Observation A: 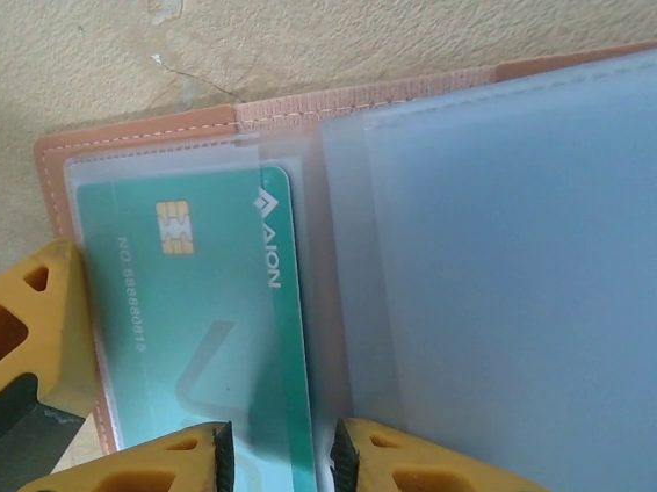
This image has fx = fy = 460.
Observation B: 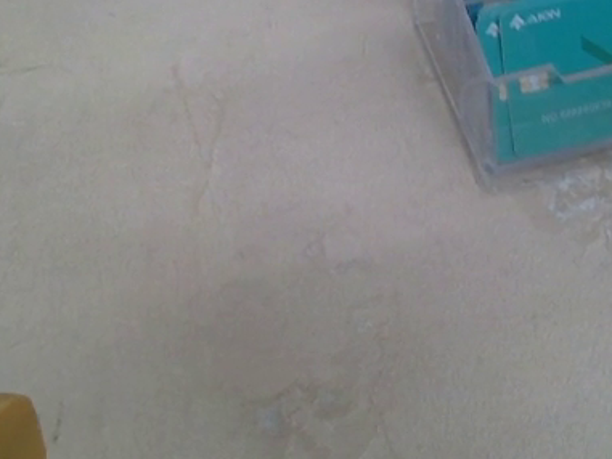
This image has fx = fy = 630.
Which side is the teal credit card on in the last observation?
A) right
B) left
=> A
